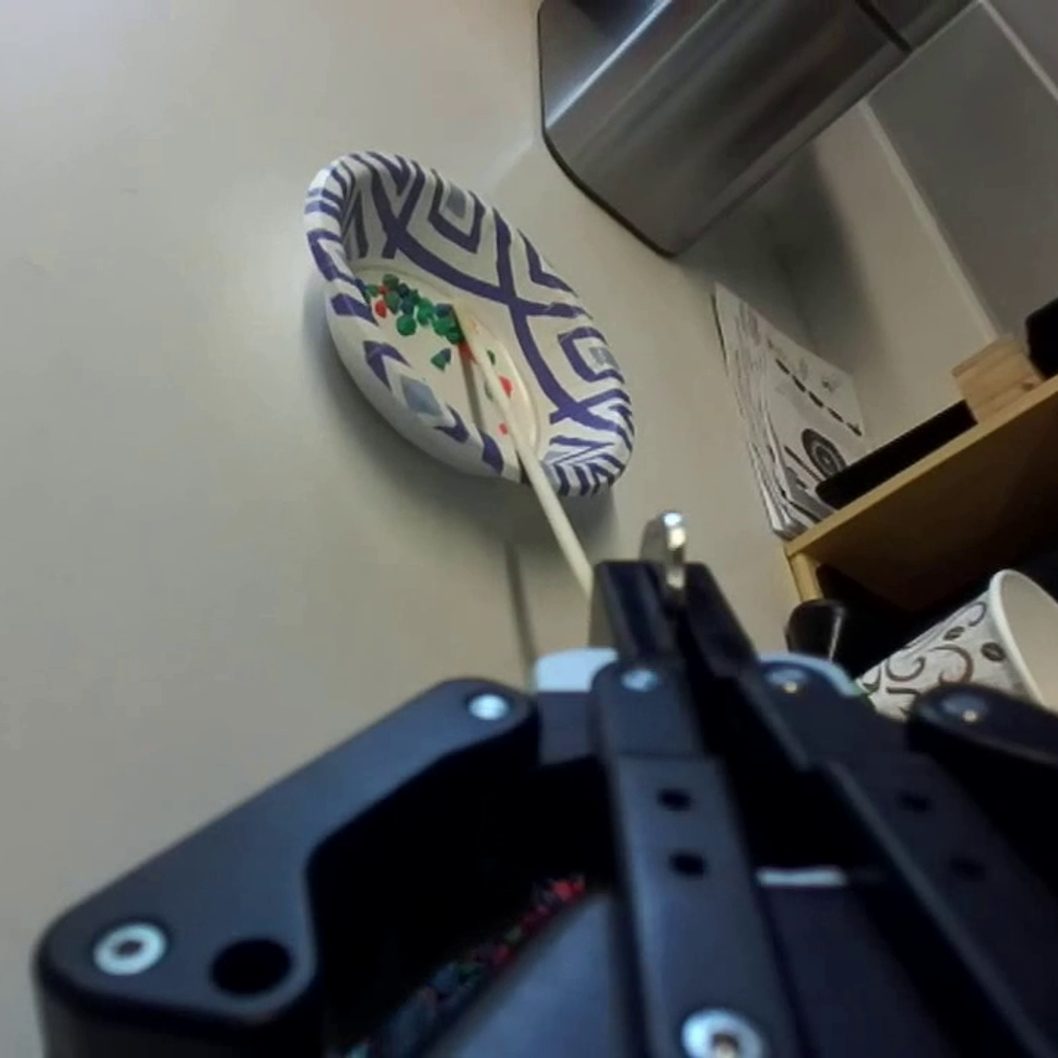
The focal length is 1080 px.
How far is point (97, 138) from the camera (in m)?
0.348
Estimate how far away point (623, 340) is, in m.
0.543
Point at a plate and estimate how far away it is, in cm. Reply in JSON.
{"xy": [407, 232], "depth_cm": 41.6}
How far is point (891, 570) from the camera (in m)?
0.530
